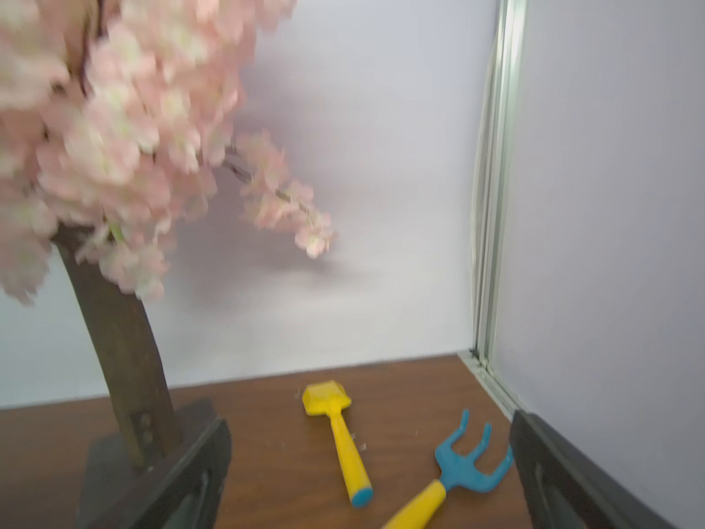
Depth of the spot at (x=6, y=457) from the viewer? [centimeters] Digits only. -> 39.2
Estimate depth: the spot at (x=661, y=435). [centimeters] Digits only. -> 28.5
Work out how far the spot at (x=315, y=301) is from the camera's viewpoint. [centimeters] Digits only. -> 53.4
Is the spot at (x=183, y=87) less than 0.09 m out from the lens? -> Nope.
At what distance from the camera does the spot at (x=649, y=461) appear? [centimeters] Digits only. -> 29.7
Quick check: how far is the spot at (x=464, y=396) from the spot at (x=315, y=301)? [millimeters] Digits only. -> 287
